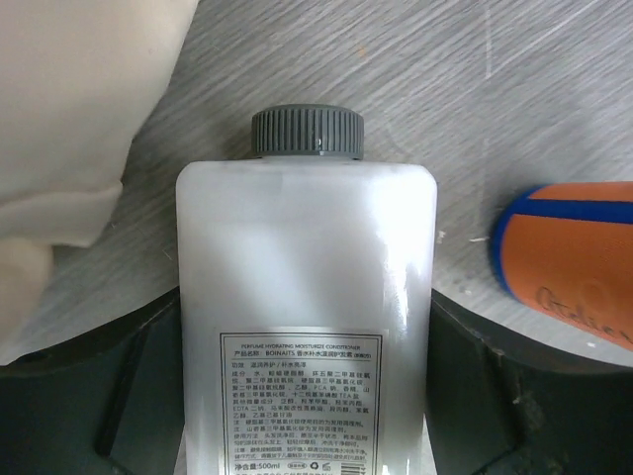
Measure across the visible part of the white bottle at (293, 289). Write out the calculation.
Physical size ≈ 6.6 cm
Edges: (181, 289), (430, 289)
Size in pixels = 430 - 181 = 249 px
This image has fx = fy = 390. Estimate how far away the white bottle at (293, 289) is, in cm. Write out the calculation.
Depth = focal length × physical size / size in pixels = 390 × 6.6 / 249 = 10.3 cm
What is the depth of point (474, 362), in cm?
8.8
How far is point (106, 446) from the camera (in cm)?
7.9
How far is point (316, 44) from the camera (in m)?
0.150
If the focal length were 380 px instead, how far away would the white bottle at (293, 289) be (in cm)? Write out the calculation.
Depth = focal length × physical size / size in pixels = 380 × 6.6 / 249 = 10.1 cm
